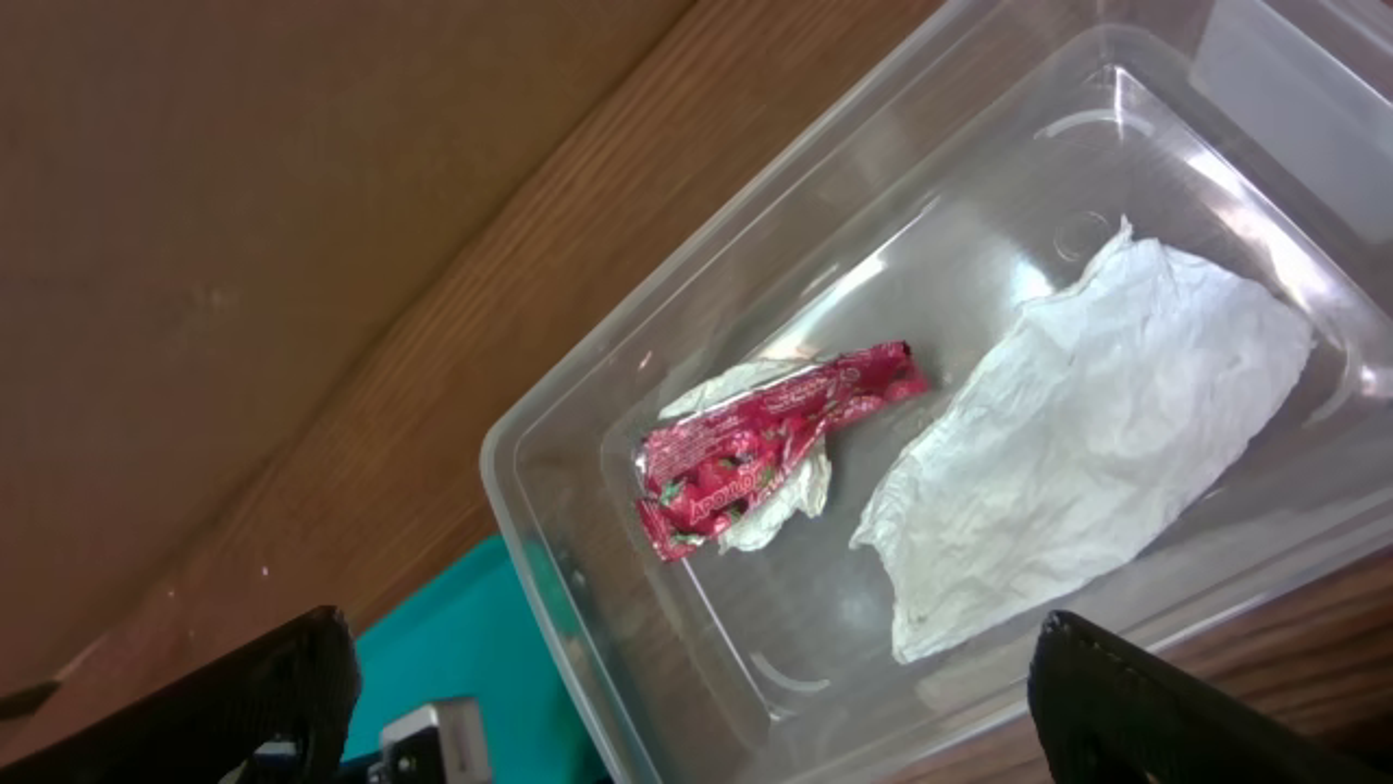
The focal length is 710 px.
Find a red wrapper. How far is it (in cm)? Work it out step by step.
Location: (723, 456)
Opposite edges: (639, 512), (902, 343)
Apparent size = √((902 − 639)² + (512 − 343)²) = 313 px
Actual size ≈ 13.7 cm
Distance from the camera = focal length × actual size ÷ apparent size = 710 × 13.7 ÷ 313 = 31.1 cm
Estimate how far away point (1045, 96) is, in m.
0.30
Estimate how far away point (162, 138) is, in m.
0.32
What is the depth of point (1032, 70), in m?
0.29
